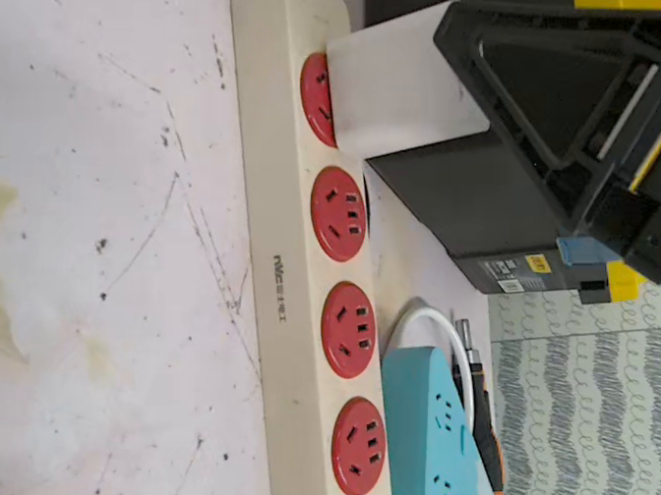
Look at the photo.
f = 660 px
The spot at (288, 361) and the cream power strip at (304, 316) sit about 1.8 cm from each other.
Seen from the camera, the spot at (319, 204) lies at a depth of 26.5 cm.
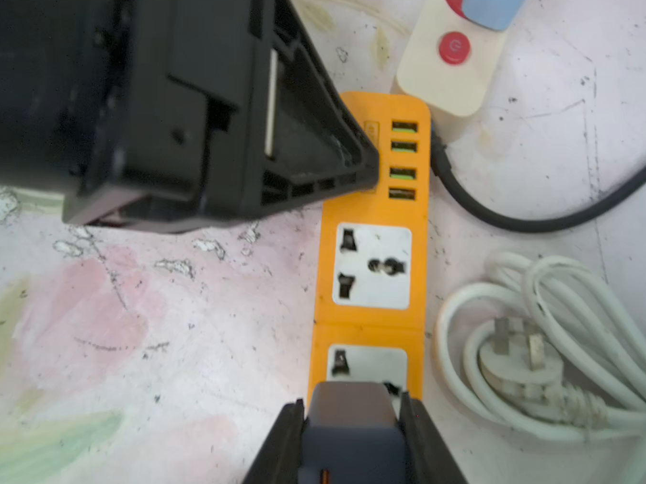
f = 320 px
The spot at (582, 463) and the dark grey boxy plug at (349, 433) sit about 15.6 cm from each other.
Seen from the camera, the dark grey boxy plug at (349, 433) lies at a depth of 8.4 cm.
